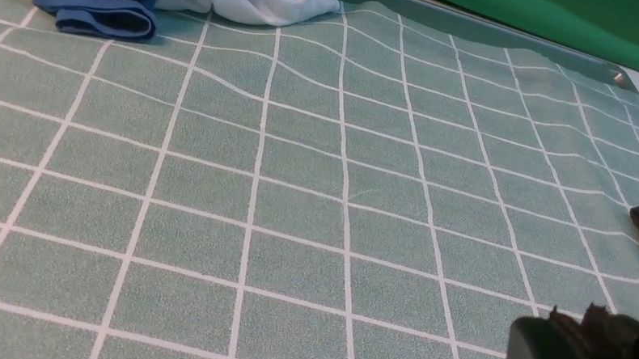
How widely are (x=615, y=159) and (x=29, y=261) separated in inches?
16.14

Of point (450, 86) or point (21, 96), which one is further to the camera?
point (450, 86)

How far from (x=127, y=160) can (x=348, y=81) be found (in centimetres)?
18.9

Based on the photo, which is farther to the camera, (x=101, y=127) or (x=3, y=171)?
(x=101, y=127)

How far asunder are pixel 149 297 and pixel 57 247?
0.142 ft

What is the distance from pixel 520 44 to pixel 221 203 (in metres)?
0.397

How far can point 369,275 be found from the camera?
0.341 metres

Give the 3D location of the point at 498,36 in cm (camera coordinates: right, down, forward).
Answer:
(15.6, -12.5, 64.7)

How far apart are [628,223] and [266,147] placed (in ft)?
0.758

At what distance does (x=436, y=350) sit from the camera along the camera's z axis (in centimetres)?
31.7

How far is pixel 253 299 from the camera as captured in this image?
1.000 feet

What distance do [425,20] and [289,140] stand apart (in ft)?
0.857

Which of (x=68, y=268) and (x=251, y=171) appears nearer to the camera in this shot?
(x=68, y=268)

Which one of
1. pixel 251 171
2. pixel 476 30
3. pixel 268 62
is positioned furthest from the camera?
pixel 476 30

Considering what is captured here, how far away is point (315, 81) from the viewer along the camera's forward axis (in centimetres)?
47.5

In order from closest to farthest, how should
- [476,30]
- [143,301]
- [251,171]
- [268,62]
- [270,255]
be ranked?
[143,301], [270,255], [251,171], [268,62], [476,30]

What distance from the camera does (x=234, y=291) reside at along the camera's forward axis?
0.305 meters

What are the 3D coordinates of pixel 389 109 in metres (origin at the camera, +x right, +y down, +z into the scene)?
(0.046, -0.046, 0.480)

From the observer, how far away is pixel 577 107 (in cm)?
58.0

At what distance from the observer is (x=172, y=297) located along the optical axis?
291mm

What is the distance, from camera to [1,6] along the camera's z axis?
1.376ft

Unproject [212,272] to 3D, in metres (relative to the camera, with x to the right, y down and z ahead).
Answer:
(-0.046, 0.040, 0.309)

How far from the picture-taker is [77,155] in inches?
13.40
